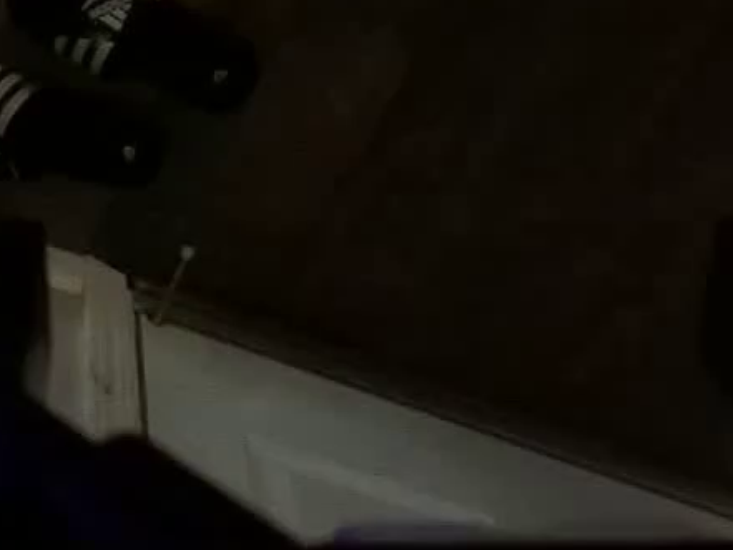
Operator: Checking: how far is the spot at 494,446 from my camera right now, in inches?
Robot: 59.2 in
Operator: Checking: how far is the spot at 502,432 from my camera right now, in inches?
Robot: 60.2 in
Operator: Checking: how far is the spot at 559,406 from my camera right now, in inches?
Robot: 61.8 in
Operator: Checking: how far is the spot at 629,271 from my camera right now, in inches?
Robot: 58.2 in
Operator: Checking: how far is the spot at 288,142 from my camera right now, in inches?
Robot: 50.8 in
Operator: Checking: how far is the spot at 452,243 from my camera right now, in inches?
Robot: 55.3 in
